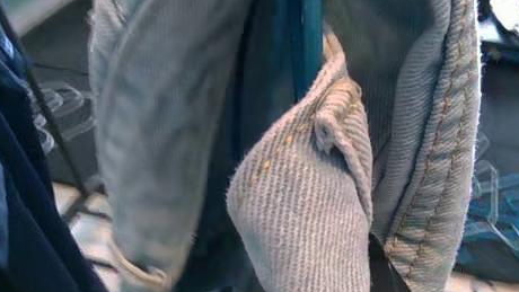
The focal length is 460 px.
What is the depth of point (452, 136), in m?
0.089
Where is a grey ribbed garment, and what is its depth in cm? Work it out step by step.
Pixel: (298, 197)
Opposite edges: (246, 247), (366, 240)
Size in pixels = √((366 - 246)² + (247 - 240)²) = 120 px
Actual size ≈ 1.8 cm
Distance = focal length · actual size / size in pixels = 460 · 1.8 / 120 = 6.9 cm
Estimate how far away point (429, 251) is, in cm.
9.8
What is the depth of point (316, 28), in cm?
8.8
